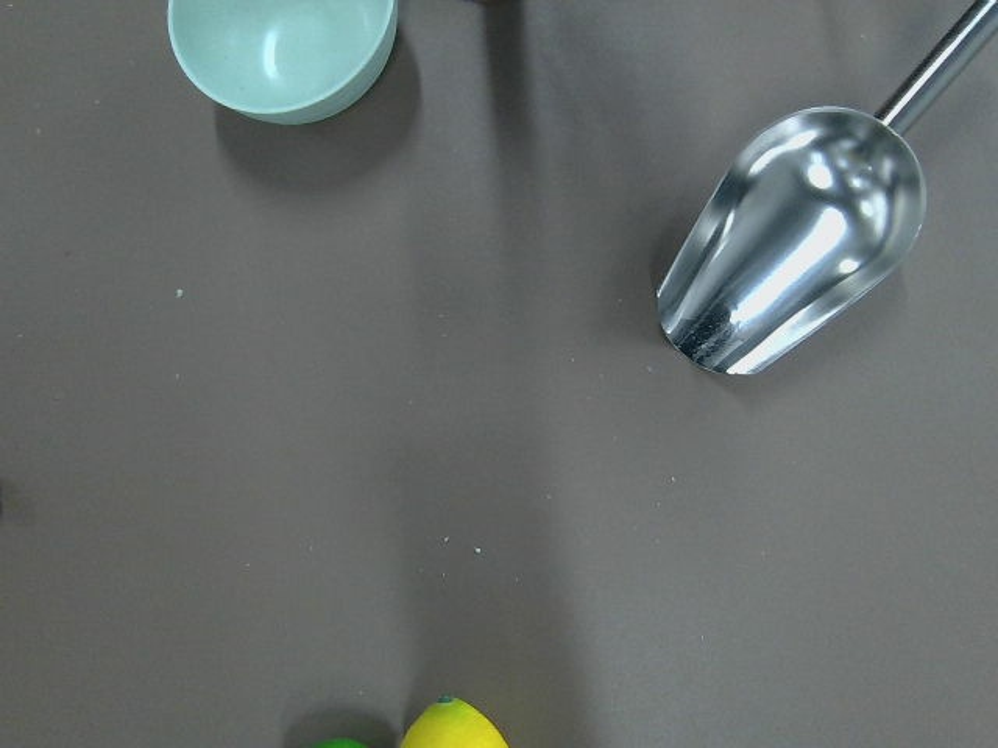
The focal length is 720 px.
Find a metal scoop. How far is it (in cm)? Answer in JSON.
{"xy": [816, 211], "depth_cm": 38.2}
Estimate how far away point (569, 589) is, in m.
0.406
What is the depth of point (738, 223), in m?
0.384
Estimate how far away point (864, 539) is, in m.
0.386
